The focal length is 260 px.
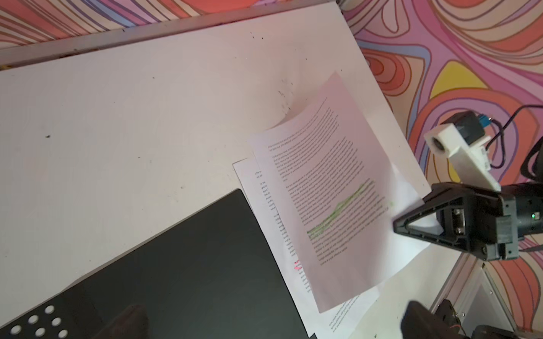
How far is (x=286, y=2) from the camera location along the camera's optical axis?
600 millimetres

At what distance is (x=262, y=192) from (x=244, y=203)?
3.9cm

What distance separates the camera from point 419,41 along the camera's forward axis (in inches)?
24.59

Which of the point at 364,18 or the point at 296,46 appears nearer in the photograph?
the point at 296,46

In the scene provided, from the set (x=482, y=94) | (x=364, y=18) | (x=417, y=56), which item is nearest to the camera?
(x=482, y=94)

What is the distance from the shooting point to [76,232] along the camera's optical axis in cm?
31.2

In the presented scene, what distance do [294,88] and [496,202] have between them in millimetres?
377

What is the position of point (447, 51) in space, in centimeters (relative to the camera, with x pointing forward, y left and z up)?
(58.9, -40.1, 25.1)

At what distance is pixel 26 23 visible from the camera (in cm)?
32.8

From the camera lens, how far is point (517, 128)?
54.9cm

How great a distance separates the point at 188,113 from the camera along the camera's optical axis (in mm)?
416

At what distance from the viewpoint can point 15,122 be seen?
1.016 ft

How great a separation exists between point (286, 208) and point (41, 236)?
337 mm

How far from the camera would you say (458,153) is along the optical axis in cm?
29.8

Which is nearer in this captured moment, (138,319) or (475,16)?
(138,319)

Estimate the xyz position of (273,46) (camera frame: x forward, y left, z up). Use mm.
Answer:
(533, -4, 237)

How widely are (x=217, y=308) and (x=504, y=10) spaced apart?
717 millimetres
